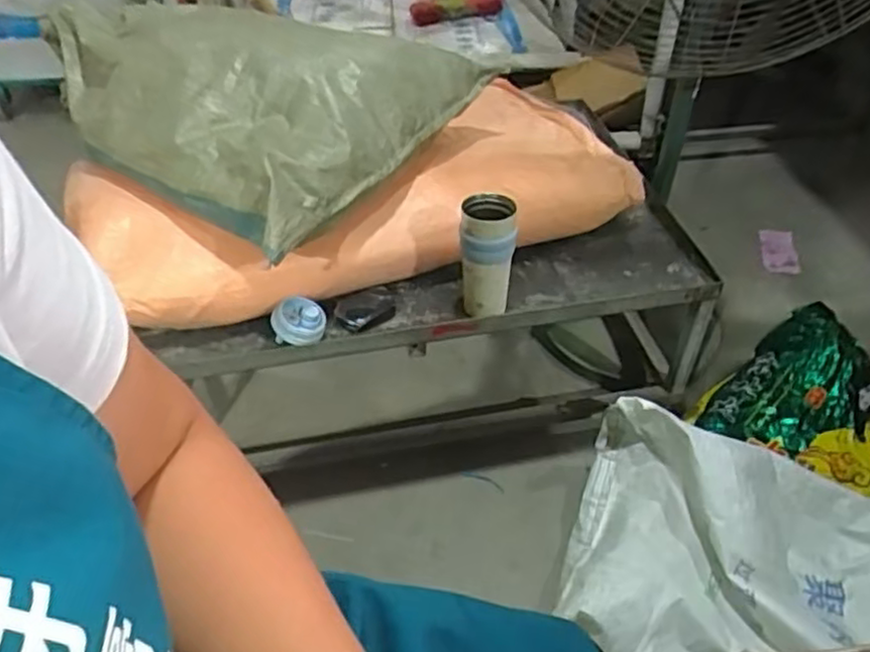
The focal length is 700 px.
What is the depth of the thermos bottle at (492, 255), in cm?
109.9
